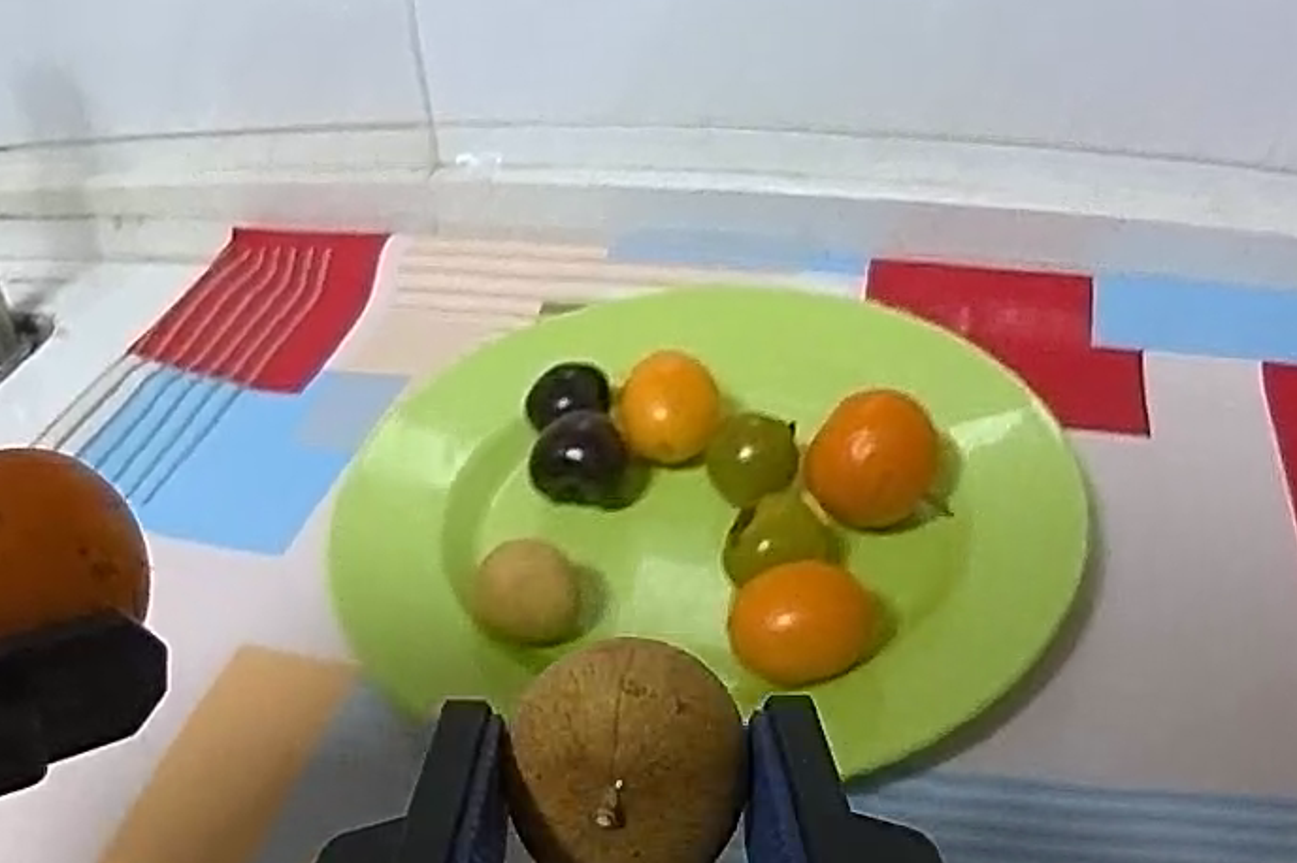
For someone opposite the camera, to bring the small fruit at pixel [800, 624] closer to the orange at pixel [4, 539], should I say move it to your left or right?
Answer: Right
If the brown fruit at pixel [623, 777] and the orange at pixel [4, 539] were packed into a tray keeping their left-to-right order from the photo, which end would the orange at pixel [4, 539] go in, right or left?
Answer: Left
Reading the photo row by row from the bottom, which of the brown fruit at pixel [623, 777] or the orange at pixel [4, 539] would you reach first?
Answer: The brown fruit
Suppose a sheet of paper hides the photo's right half. Would most of the green plate at pixel [979, 583] be hidden?
Answer: Yes
